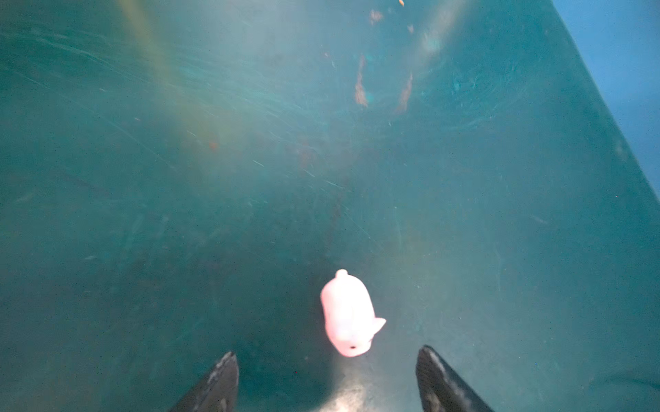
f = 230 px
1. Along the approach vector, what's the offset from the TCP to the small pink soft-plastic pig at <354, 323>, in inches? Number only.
1.4
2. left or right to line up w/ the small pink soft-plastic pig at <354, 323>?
right
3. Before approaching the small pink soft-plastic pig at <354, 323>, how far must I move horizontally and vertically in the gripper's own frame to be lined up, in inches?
right by 0.7 and down by 0.9
